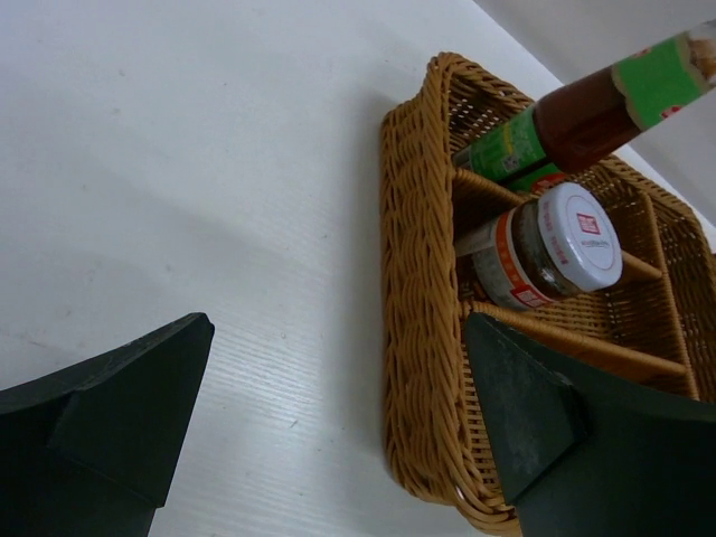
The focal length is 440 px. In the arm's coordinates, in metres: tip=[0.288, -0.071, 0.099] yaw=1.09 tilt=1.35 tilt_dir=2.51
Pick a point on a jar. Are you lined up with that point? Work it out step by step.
Jar: at (550, 251)
Spot straight below the gripper: (243, 368)
Gap right in the picture ≈ 0.125 m
Gap up in the picture ≈ 0.057 m
Picture right, in the arm's axes = (cos(yaw), sin(yaw)) = (cos(1.09), sin(1.09)) = (0.462, 0.887)
Picture up, in the arm's axes = (-sin(yaw), cos(yaw)) = (-0.887, 0.462)
Move = gap right × picture right + gap up × picture up = 0.125 × (0.462, 0.887) + 0.057 × (-0.887, 0.462) = (0.007, 0.137) m
Goal = tip + move = (0.288, -0.071) + (0.007, 0.137) = (0.295, 0.066) m
Distance to move = √(0.007² + 0.137²) = 0.137 m
Lined up (within 0.02 m)? 0.137 ≥ 0.02, so no
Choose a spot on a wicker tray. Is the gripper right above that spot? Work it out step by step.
Wicker tray: at (622, 329)
Spot straight below the gripper: (243, 368)
Gap right in the picture ≈ 0.347 m
Gap up in the picture ≈ 0.069 m
Picture right, in the arm's axes = (cos(yaw), sin(yaw)) = (cos(1.09), sin(1.09)) = (0.462, 0.887)
Picture up, in the arm's axes = (-sin(yaw), cos(yaw)) = (-0.887, 0.462)
Move = gap right × picture right + gap up × picture up = 0.347 × (0.462, 0.887) + 0.069 × (-0.887, 0.462) = (0.099, 0.340) m
Goal = tip + move = (0.288, -0.071) + (0.099, 0.340) = (0.387, 0.269) m
Distance to move = √(0.099² + 0.340²) = 0.354 m
Lined up (within 0.02 m)? 0.354 ≥ 0.02, so no
